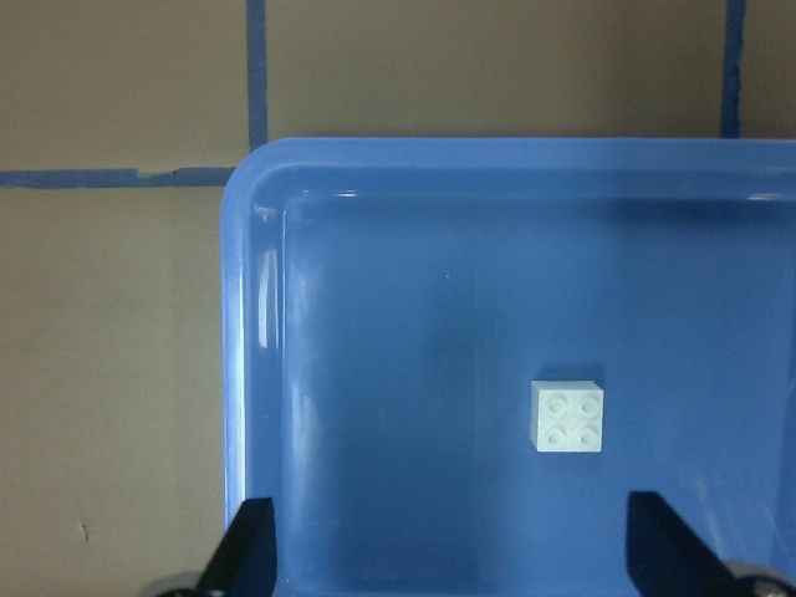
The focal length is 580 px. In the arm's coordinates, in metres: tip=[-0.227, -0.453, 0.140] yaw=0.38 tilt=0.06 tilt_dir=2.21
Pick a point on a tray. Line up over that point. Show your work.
Tray: at (411, 279)
Spot straight below the gripper: (431, 394)
Error right in the picture ≈ -0.010 m
Error up in the picture ≈ 0.061 m
Picture right, in the arm's axes = (cos(yaw), sin(yaw)) = (cos(0.38), sin(0.38)) = (0.929, 0.371)
Picture up, in the arm's axes = (-sin(yaw), cos(yaw)) = (-0.371, 0.929)
Move = error right × picture right + error up × picture up = -0.010 × (0.929, 0.371) + 0.061 × (-0.371, 0.929) = (-0.032, 0.053) m
New position = tip + move = (-0.227, -0.453) + (-0.032, 0.053) = (-0.259, -0.400) m
Distance to move = √((-0.032)² + 0.053²) = 0.062 m
Lined up already (within 0.02 m)? 0.062 ≥ 0.02, so no
